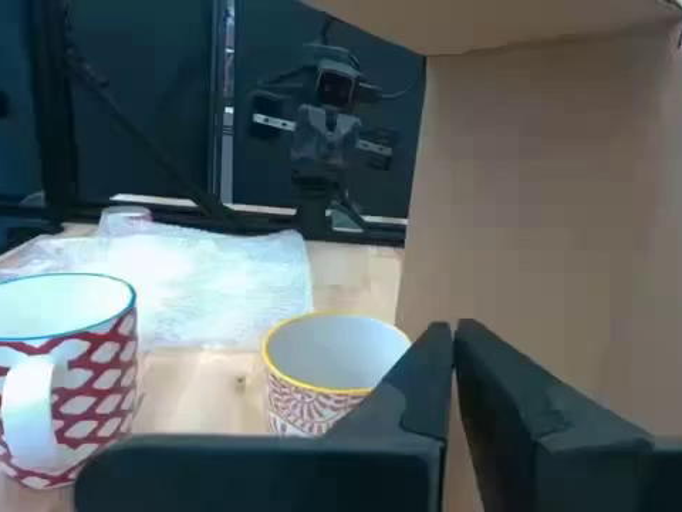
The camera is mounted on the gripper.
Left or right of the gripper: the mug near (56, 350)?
left

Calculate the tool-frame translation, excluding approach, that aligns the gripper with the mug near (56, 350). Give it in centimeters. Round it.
left by 20, down by 8

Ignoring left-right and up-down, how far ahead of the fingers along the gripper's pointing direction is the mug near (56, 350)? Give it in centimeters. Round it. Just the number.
11

